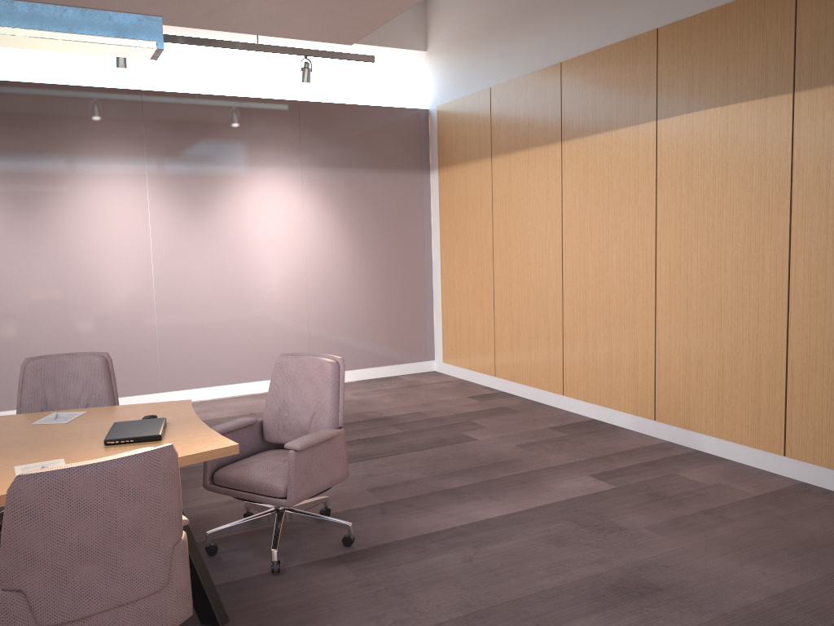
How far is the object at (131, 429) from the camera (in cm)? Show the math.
Edges: (107, 433), (165, 428)
Actual span ~ 25.6 cm
Span in the image = sqrt((165 - 107)**2 + (433 - 428)**2) = 58 px
Focal length ~ 720 px
Distance = focal length * actual span / span in the image = 720 * 25.6 / 58 = 317.8 cm
